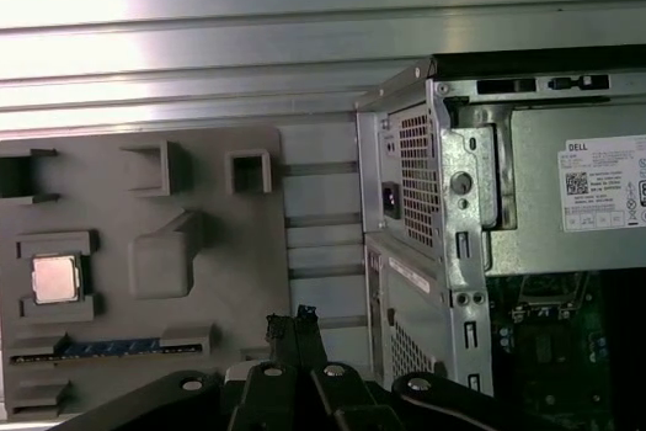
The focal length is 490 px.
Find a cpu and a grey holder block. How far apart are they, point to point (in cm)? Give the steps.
Cpu: at (55, 278), depth ≈ 35.3 cm
Grey holder block: at (230, 262), depth ≈ 37.0 cm
Difference in the image plane ≈ 12.6 cm
Depth difference = 37.0 - 35.3 = 1.7 cm
Straight-line distance = √(difference in the image plane² + depth difference²) = √(12.6² + 1.7²) = 12.7 cm
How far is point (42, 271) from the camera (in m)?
0.352
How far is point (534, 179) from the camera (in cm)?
22.2
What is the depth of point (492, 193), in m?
0.211
